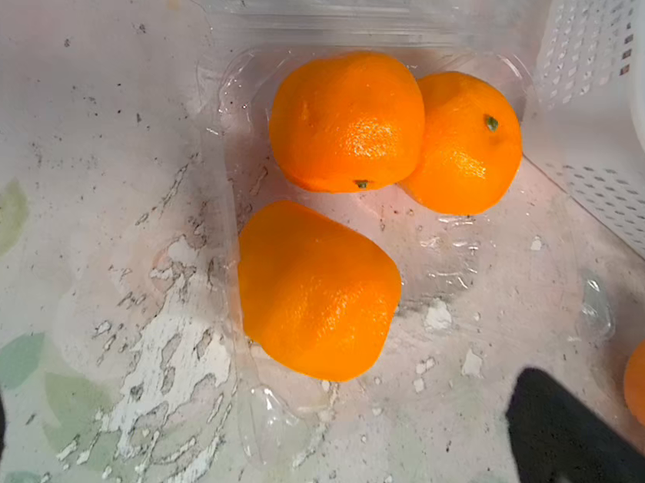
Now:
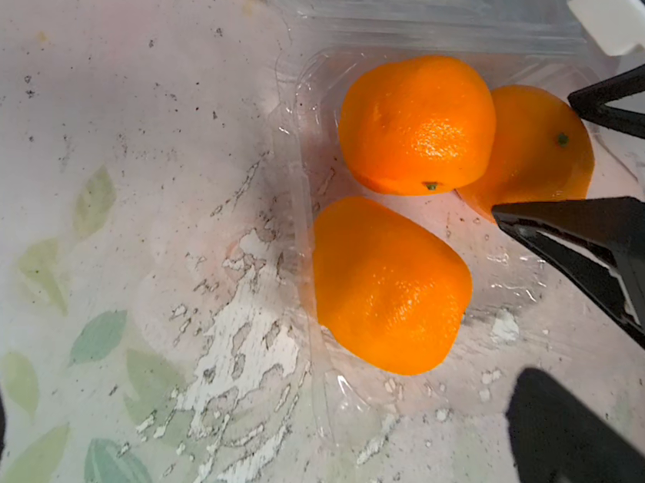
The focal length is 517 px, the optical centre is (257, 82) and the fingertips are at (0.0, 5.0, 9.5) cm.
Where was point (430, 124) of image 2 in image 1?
[359, 123]
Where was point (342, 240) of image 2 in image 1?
[268, 251]
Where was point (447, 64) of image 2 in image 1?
[377, 61]
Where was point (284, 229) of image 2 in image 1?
[214, 235]
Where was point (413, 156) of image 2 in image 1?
[342, 155]
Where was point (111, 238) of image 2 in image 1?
[25, 256]
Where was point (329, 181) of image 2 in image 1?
[261, 181]
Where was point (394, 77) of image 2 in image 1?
[323, 76]
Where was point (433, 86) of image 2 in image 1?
[362, 84]
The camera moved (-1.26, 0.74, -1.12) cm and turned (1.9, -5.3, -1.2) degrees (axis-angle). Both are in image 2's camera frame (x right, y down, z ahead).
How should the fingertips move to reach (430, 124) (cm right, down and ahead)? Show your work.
Match in image 1: (359, 123)
Lens distortion: small
With the camera's turn undone = (359, 123) rotated by (-1.9, 5.3, 1.2) degrees = (409, 144)
Shift in x = 409 - 430 = -21 px
Pixels from centre = 409 - 257 = 152 px
Depth = (focal length * move right - pixels from centre * move ahead) / shift = (517 * (-1.26) - 152 * (-1.12)) / (-21) = (-651.42 - (-170.24)) / (-21) = -481.18 / (-21) = 22.9 cm
Right of the camera: about 7.7 cm
Down from the camera: about 1.7 cm
From the fingertips = (right, down, depth) - fingertips = (7.7, 1.7, 22.9) - (0.0, 5.0, 9.5) = (7.7, -3.3, 13.4) cm
Between the fingers? no
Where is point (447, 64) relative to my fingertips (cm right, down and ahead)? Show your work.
Match in image 1: (377, 61)
Lens distortion: small
With the camera's turn undone = (377, 61) rotated by (-1.9, 5.3, 1.2) degrees = (429, 81)
Shift in x = 429 - 447 = -18 px
Pixels from centre = 429 - 257 = 172 px
Depth = (focal length * move right - pixels from centre * move ahead) / shift = (517 * (-1.26) - 172 * (-1.12)) / (-18) = (-651.42 - (-192.64)) / (-18) = -458.78 / (-18) = 25.5 cm
Right of the camera = (x - centre x) * depth / focal length = (447 - 257) * 25.5 / 517 = 9.4 cm
Down from the camera = (y - centre y) * depth / focal length = (64 - 82) * 25.5 / 517 = -0.9 cm
From the fingertips = (right, down, depth) - fingertips = (9.4, -0.9, 25.5) - (0.0, 5.0, 9.5) = (9.4, -5.9, 16.0) cm
Between the fingers? no
